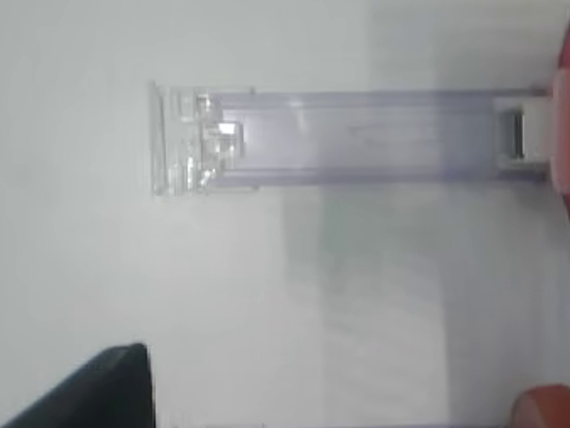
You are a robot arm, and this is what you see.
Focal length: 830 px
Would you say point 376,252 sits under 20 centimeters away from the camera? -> Nope
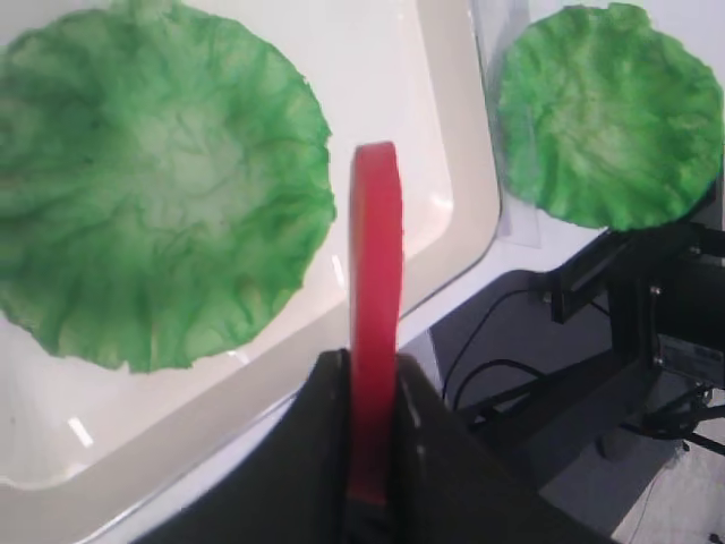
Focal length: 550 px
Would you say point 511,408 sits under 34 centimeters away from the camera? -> Nope
